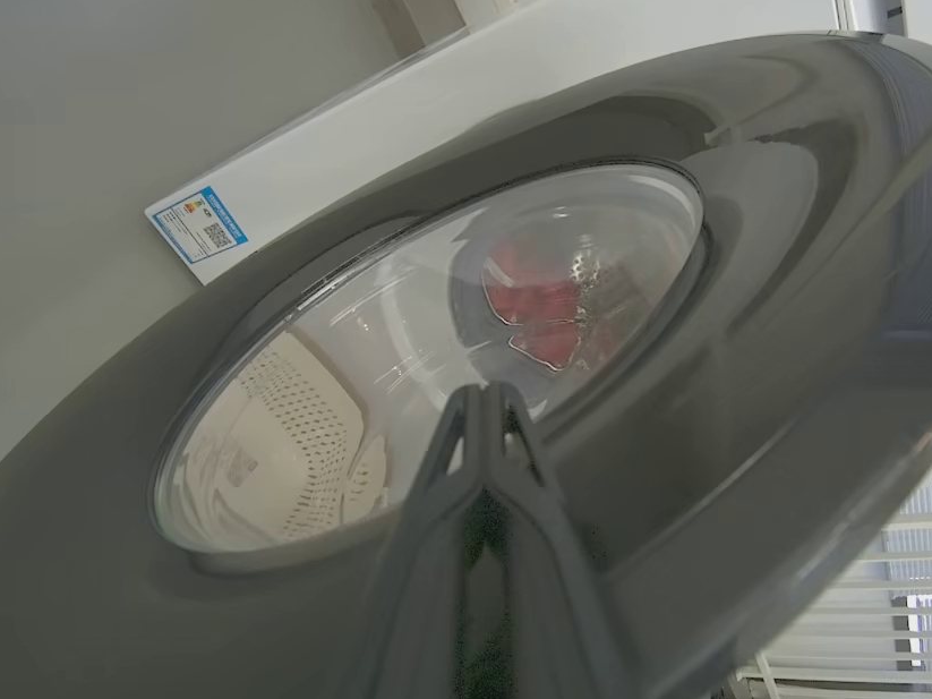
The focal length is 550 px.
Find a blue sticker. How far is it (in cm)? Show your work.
Pixel: (198, 227)
Edge pixels: (183, 198), (212, 256)
Span in pixels = sqrt((212 - 183)**2 + (256 - 198)**2) = 65 px
True span ~ 6.7 cm
Distance = focal length * true span / span in pixels = 550 * 6.7 / 65 = 56.7 cm
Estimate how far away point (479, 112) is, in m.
0.43
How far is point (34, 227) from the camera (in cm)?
51.5
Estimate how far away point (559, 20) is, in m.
0.38
